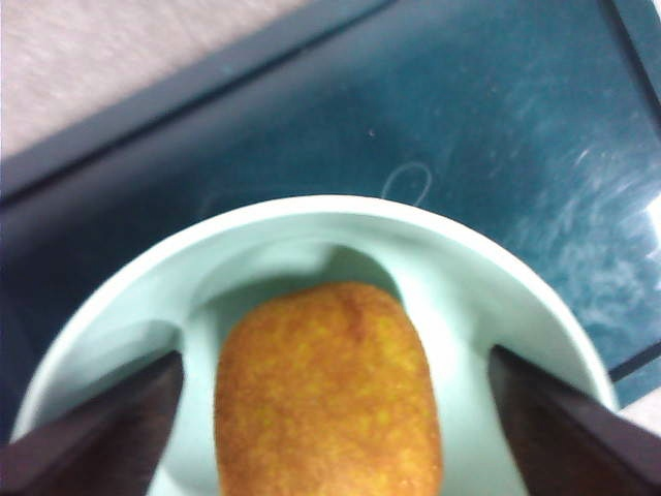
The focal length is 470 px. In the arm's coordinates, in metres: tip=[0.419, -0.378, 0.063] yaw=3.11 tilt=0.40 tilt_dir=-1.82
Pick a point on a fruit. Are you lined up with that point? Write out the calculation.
Fruit: pixel (329, 393)
Where the gripper would land: (342, 361)
Error right in the picture ≈ -0.005 m
Error up in the picture ≈ -0.002 m
Picture right, in the arm's axes = (cos(yaw), sin(yaw)) = (cos(3.11), sin(3.11)) = (-1.000, 0.032)
Picture up, in the arm's axes = (-sin(yaw), cos(yaw)) = (-0.032, -1.000)
Move = error right × picture right + error up × picture up = -0.005 × (-1.000, 0.032) + (-0.002) × (-0.032, -1.000) = (0.005, 0.002) m
Target = tip + move = (0.419, -0.378) + (0.005, 0.002) = (0.424, -0.376) m
Distance to move = √(0.005² + 0.002²) = 0.005 m
Lined up (within 0.02 m)? 0.005 < 0.02, so yes
